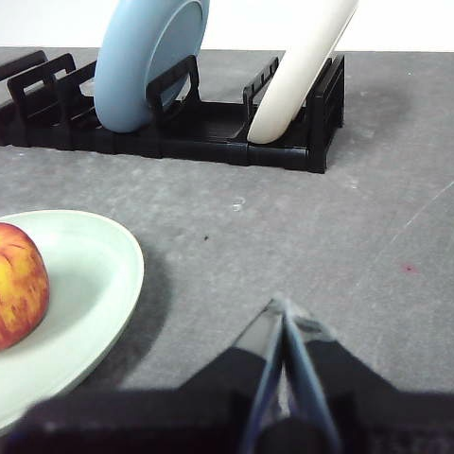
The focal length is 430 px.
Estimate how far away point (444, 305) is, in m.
0.272
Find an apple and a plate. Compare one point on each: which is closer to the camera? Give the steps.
Apple: pixel (6, 285), depth ≈ 23.5 cm
Plate: pixel (88, 285), depth ≈ 30.8 cm
Comparison: 23.5 < 30.8
Closer to the camera: apple
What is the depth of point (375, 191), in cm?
38.1
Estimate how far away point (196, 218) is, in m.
0.366
